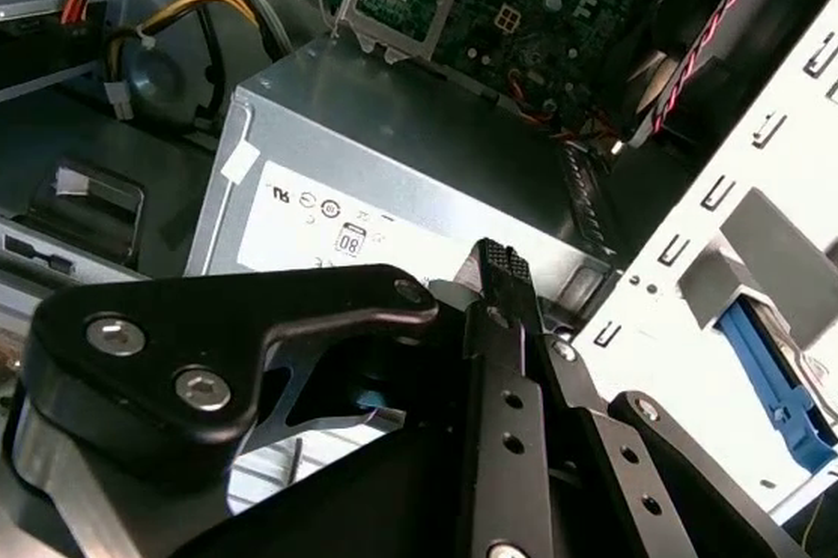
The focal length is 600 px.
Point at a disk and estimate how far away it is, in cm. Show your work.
Position in the image: (769, 384)
Opposite edges: (759, 397), (794, 374)
Span in the image = √((794 - 759)² + (397 - 374)²) = 42 px
Actual span ≈ 2.0 cm
Distance = focal length · actual span / span in the image = 600 · 2.0 / 42 = 28.6 cm
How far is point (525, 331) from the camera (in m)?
0.132
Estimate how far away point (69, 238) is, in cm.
21.3
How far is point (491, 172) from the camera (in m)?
0.232
